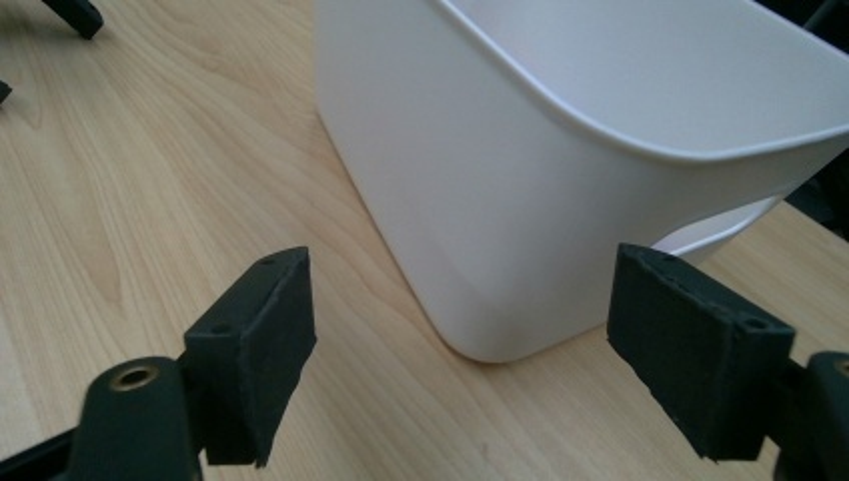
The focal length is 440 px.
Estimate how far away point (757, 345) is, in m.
0.062
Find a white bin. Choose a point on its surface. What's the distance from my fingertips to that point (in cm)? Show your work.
Where the fingertips would meet: pixel (458, 266), depth ≈ 11.2 cm
White bin: pixel (555, 129), depth ≈ 11.6 cm
Forward = object depth − fingertip depth = 11.6 − 11.2 = 0.4 cm
Right of the fingertips ≈ 2.6 cm
Down from the fingertips ≈ -3.6 cm
Distance = √(forward² + right² + down²) = √(0.4² + 2.6² + (-3.6)²) = 4.5 cm
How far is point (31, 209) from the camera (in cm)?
22.5
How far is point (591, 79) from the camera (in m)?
0.304
